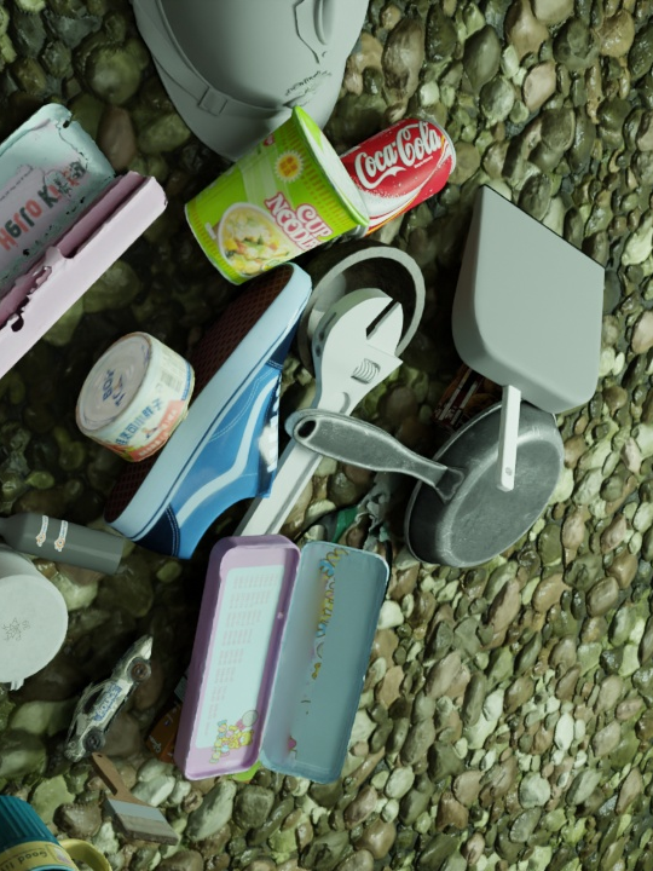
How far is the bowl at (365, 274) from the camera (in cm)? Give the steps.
Edges: (411, 256), (308, 371)
Actual span ≈ 12.4 cm
Span in pixels = sqrt((411 - 308)^2 + (371 - 256)^2) = 154 px
Focal length ≈ 1110 px
Distance = focal length * actual span / span in pixels = 1110 * 12.4 / 154 = 89.4 cm
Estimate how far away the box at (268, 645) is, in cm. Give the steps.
Edges: (279, 536), (234, 774)
Actual span ≈ 19.7 cm
Span in pixels = sqrt((279 - 234)^2 + (774 - 536)^2) = 242 px
Distance = focal length * actual span / span in pixels = 1110 * 19.7 / 242 = 90.4 cm
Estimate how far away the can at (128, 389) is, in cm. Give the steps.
Edges: (168, 346), (102, 446)
Actual span ≈ 8.6 cm
Span in pixels = sqrt((168 - 102)^2 + (446 - 346)^2) = 120 px
Distance = focal length * actual span / span in pixels = 1110 * 8.6 / 120 = 79.5 cm
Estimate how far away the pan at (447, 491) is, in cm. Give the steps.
Edges: (289, 435), (557, 427)
Actual span ≈ 23.4 cm
Span in pixels = sqrt((557 - 289)^2 + (435 - 427)^2) = 268 px
Distance = focal length * actual span / span in pixels = 1110 * 23.4 / 268 = 96.9 cm
